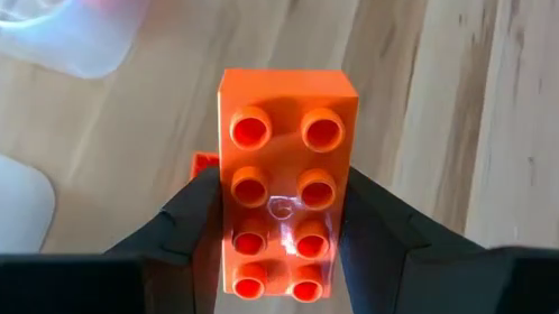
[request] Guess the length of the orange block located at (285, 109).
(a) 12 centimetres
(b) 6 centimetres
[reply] b
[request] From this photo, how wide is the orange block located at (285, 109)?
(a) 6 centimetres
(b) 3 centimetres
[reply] b
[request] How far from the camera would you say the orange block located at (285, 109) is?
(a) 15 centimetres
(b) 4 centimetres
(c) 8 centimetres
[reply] c
